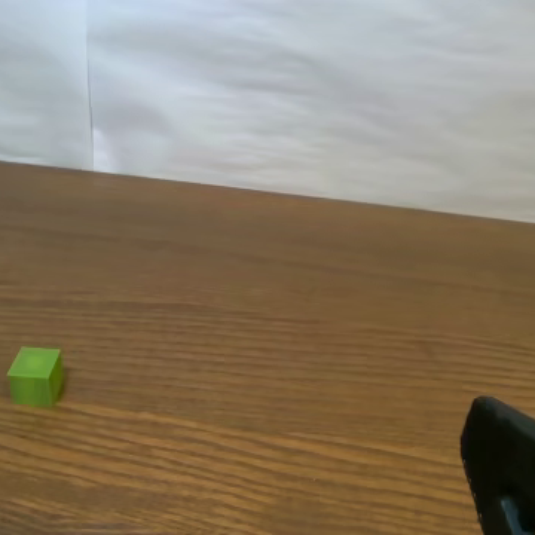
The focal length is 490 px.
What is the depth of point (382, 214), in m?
0.600
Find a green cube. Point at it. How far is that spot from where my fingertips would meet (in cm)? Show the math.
Where the fingertips would meet: pixel (223, 422), depth ≈ 9.9 cm
Green cube: pixel (36, 375), depth ≈ 30.7 cm
Forward = object depth - fingertip depth = 30.7 - 9.9 = 20.8 cm
Right of the fingertips ≈ -11.8 cm
Down from the fingertips ≈ 3.4 cm
Total distance = √(forward² + right² + down²) = √(20.8² + (-11.8)² + 3.4²) = 24.2 cm
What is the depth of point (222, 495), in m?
0.272
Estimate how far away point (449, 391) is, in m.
0.356
